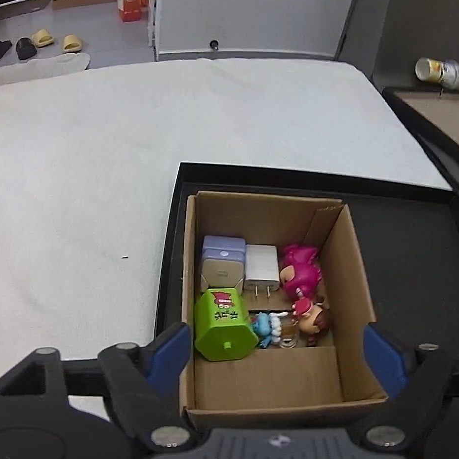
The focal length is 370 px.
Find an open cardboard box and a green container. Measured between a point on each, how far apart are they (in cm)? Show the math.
Open cardboard box: pixel (354, 286), depth ~ 33.2 cm
Green container: pixel (221, 323), depth ~ 30.5 cm
Offset across the image ~ 12.2 cm
Depth offset = 33.2 - 30.5 = 2.7 cm
Straight-line distance = sqrt(offset across the image**2 + depth offset**2) = sqrt(12.2**2 + 2.7**2) = 12.5 cm
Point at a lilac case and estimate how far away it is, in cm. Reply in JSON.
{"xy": [222, 264], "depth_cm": 35.1}
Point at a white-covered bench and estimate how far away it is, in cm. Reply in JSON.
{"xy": [36, 187], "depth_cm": 43.4}
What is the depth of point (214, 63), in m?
0.710
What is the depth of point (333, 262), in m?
0.383
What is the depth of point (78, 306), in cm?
34.8
